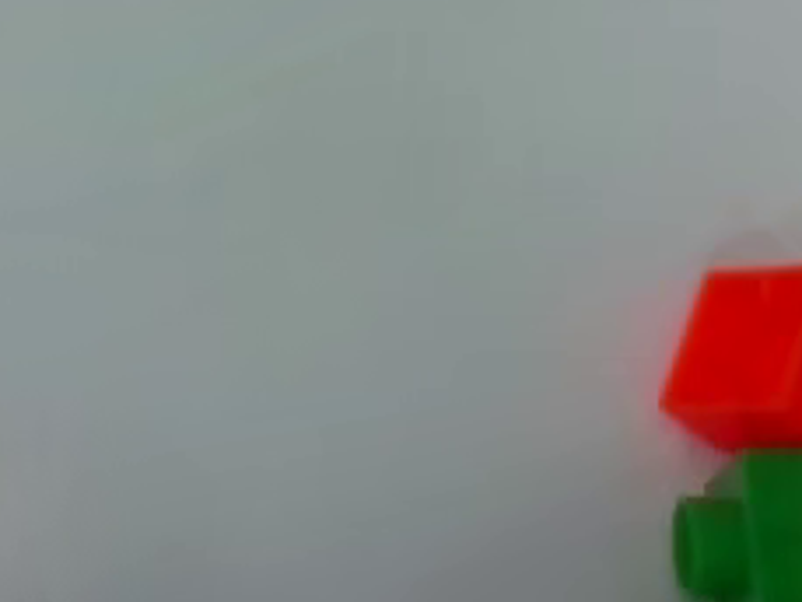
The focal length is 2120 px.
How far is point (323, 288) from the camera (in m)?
0.216
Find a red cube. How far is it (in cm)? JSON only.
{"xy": [775, 355], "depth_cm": 20.1}
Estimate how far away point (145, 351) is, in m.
0.213
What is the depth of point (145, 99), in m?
0.223
